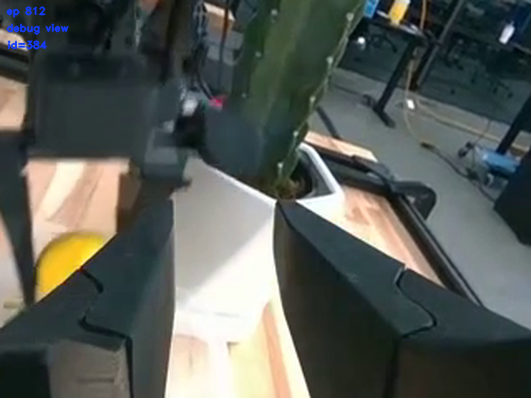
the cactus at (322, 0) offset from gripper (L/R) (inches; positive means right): 3
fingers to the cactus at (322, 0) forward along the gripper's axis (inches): 10
